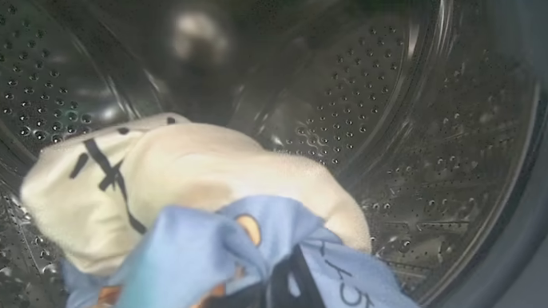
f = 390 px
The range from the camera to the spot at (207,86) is 0.427 metres.
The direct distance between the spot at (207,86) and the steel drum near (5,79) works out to 0.191 metres.
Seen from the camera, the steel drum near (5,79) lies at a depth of 0.384 metres.
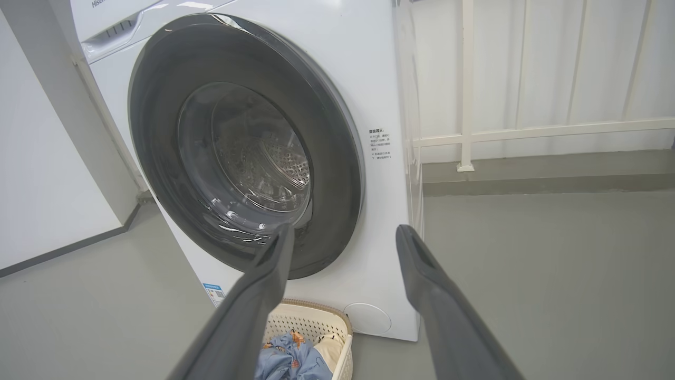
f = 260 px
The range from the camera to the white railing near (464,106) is 1.131 metres.
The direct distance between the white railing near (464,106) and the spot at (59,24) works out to 2.395 metres.
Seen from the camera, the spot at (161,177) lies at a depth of 0.551 metres.
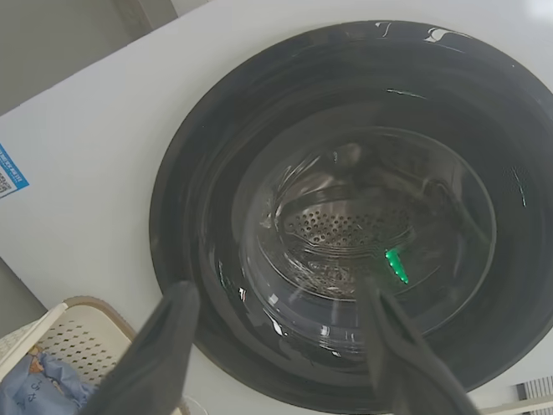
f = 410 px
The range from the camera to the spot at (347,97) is 0.404 metres.
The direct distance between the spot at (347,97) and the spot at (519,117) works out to 0.161 metres.
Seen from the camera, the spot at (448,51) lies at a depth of 0.375 metres.
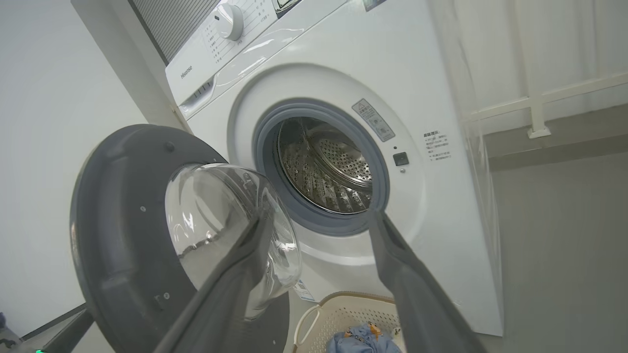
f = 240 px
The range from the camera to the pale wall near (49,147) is 1.427 metres.
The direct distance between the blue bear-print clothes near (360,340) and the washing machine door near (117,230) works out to 0.555 metres.
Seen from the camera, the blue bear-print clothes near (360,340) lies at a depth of 0.578 metres.
